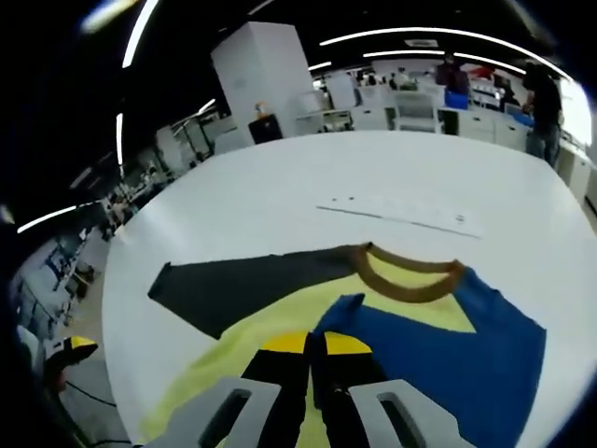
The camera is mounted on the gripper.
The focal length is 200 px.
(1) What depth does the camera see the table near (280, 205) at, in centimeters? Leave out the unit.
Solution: 41.1
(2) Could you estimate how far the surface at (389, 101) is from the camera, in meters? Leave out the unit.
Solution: 1.539
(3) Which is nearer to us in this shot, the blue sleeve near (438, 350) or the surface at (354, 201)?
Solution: blue sleeve near (438, 350)
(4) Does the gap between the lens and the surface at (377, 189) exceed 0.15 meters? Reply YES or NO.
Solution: YES
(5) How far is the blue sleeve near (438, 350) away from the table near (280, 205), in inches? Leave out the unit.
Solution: 14.8
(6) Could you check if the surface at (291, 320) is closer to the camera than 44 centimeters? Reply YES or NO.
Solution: YES
